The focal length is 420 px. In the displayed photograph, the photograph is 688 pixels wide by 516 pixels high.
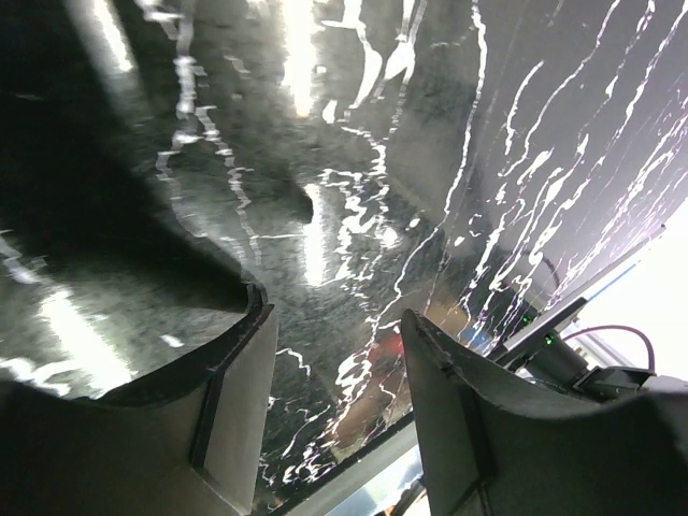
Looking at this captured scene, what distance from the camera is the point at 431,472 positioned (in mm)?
101

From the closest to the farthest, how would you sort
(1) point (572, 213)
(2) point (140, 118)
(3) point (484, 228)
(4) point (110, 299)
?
1. (2) point (140, 118)
2. (4) point (110, 299)
3. (3) point (484, 228)
4. (1) point (572, 213)

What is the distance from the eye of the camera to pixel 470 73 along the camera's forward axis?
133 mm

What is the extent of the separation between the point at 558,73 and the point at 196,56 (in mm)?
145

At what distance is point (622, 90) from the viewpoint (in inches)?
8.38

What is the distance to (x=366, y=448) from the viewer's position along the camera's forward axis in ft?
1.375

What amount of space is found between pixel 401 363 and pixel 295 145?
0.215 meters

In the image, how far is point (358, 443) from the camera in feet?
1.245

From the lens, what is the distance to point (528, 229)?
26.5 cm

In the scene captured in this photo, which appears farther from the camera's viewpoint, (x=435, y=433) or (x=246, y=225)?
(x=246, y=225)

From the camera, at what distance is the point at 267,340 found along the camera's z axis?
0.416 ft

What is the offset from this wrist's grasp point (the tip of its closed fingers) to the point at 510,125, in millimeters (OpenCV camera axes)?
(68, -75, 19)

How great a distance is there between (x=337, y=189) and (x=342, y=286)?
0.053m

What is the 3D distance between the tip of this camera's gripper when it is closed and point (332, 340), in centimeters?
5.7

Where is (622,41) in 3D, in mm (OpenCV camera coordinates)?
(119, -95, 178)

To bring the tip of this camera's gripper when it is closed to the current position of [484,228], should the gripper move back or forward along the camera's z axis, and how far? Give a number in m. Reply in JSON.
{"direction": "forward", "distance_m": 0.074}

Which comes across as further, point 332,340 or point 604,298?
point 604,298

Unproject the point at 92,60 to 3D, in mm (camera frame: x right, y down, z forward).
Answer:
(-44, -35, 73)

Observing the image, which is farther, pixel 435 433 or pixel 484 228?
pixel 484 228

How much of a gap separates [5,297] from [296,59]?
0.274ft

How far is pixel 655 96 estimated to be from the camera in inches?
9.62

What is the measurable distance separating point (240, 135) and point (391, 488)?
79.6 centimetres

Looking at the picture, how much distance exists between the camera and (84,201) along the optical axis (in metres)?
0.088

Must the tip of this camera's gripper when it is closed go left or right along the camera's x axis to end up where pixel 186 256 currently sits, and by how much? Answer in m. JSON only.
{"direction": "left", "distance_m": 0.042}

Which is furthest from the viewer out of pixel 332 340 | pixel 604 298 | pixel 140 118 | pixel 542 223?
pixel 604 298

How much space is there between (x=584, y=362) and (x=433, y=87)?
0.514 m

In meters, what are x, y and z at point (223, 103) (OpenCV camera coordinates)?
(-0.027, -0.035, 0.092)
